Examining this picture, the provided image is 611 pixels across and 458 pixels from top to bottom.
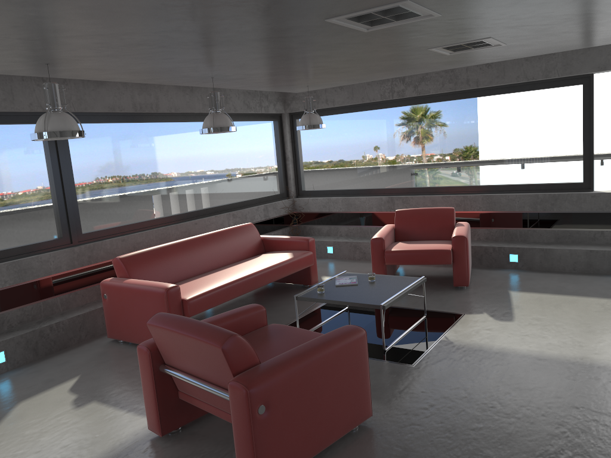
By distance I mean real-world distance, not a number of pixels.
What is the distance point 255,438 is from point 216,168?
18.6 ft

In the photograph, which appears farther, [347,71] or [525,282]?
[525,282]

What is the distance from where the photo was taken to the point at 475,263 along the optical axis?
7.39 metres

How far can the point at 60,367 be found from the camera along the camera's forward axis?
196 inches

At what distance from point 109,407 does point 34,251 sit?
233 cm

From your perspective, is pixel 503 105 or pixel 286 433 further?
pixel 503 105

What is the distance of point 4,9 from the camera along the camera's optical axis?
8.43 feet

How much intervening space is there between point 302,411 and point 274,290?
409cm

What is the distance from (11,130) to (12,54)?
2.17m

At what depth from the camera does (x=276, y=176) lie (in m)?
9.24

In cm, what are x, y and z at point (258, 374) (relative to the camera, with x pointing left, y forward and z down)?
(25, 285, 78)

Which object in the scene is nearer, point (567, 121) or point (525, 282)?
point (525, 282)

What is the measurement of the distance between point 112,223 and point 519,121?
5557 mm

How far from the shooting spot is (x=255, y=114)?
28.3 ft

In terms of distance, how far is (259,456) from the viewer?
281 centimetres

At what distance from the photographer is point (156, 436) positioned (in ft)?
11.8

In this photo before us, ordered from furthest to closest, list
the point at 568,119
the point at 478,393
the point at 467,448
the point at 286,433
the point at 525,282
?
the point at 568,119 > the point at 525,282 > the point at 478,393 > the point at 467,448 > the point at 286,433

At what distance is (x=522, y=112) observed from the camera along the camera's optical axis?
725cm

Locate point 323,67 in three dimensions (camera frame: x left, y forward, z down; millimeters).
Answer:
(-185, 5383, -1648)

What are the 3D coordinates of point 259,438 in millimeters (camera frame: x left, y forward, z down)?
(242, 2809, 1113)

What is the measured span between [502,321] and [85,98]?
5104 mm

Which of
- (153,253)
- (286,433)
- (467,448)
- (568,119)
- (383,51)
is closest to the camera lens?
(286,433)

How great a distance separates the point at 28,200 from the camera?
18.5 feet
